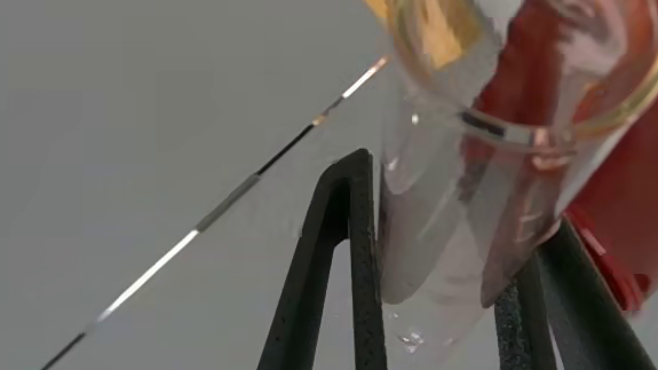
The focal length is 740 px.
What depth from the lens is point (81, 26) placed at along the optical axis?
15.86 inches

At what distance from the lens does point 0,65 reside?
15.82 inches

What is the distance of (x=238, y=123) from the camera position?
0.415 metres

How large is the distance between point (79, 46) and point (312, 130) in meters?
0.133

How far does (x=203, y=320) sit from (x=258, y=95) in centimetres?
13.2

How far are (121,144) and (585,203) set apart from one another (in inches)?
11.02

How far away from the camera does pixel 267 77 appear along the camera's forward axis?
1.355 ft

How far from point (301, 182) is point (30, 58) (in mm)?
159

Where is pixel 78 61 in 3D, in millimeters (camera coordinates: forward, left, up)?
(405, 134, 66)

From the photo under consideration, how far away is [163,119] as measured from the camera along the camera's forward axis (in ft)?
1.350

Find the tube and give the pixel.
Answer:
[467, 188]

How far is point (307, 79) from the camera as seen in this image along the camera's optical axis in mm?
415

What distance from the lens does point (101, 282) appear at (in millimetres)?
420

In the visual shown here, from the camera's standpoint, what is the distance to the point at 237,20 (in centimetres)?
40.8

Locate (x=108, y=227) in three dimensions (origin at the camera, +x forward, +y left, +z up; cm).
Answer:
(41.6, 12.2, -2.4)
